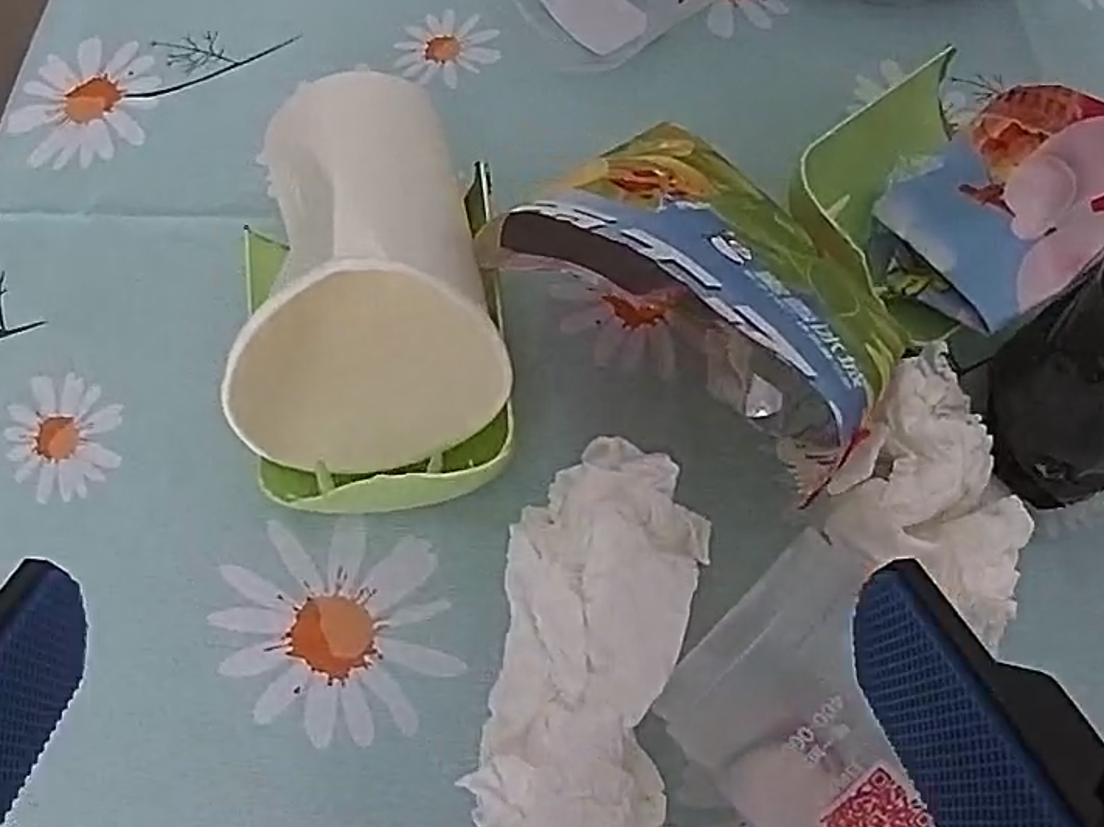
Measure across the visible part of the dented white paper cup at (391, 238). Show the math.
True size: about 10.3 cm
Endpoints: (351, 473), (417, 87)
Size in the image = sqrt((417 - 351)^2 + (473 - 87)^2) = 392 px
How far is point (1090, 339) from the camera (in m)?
0.21
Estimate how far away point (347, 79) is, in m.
0.25
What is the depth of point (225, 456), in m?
0.27
